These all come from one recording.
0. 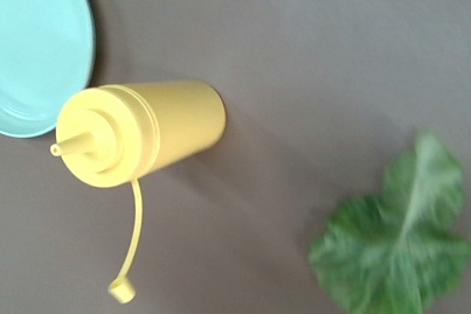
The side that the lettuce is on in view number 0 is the right.
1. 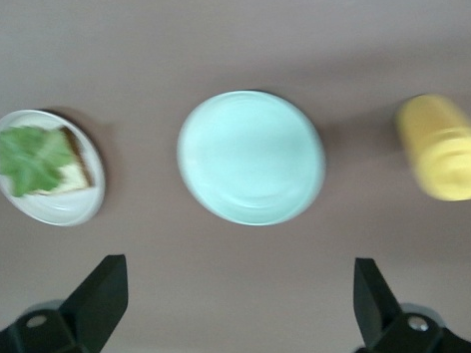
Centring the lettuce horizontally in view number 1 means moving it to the right.
